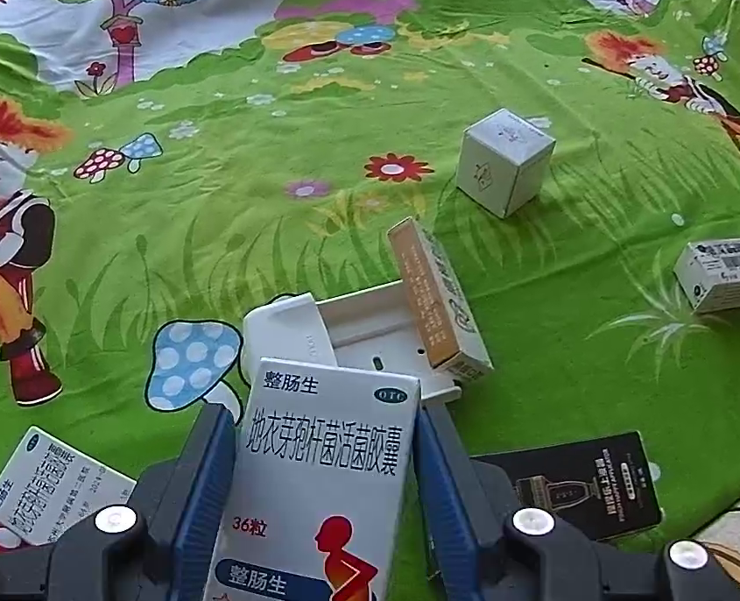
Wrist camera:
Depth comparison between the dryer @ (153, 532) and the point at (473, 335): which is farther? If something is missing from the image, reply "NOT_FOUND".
NOT_FOUND
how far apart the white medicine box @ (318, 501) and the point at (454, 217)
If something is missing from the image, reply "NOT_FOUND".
221 millimeters.
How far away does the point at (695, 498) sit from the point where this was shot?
206 millimeters.
